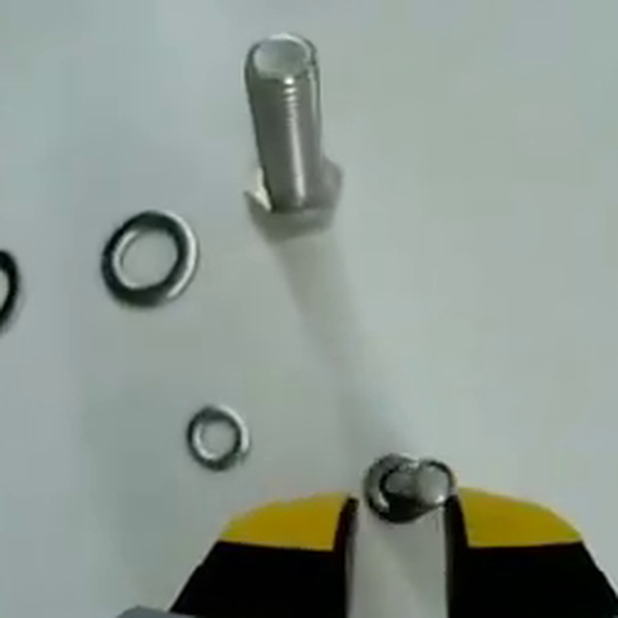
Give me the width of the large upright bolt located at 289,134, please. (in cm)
1.9 cm.
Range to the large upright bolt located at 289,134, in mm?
138 mm.
